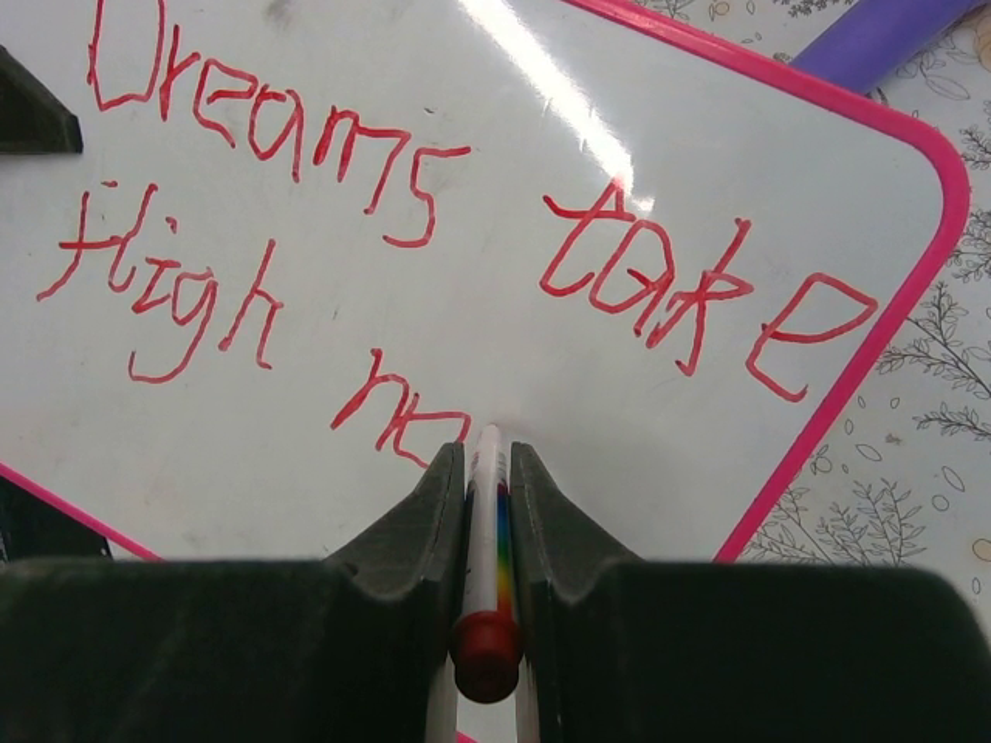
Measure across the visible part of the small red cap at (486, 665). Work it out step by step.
Actual span ≈ 1.2 cm
Endpoints: (486, 612), (486, 701)
Apparent span = 701 - 612 = 89 px
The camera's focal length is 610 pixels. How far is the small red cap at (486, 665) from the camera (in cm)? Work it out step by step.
Depth = focal length * actual span / apparent span = 610 * 1.2 / 89 = 8.2 cm
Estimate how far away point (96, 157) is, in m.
0.22
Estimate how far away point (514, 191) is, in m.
0.19
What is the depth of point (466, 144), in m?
0.19
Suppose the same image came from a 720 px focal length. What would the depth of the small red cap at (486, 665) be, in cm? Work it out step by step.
Depth = focal length * actual span / apparent span = 720 * 1.2 / 89 = 9.7 cm
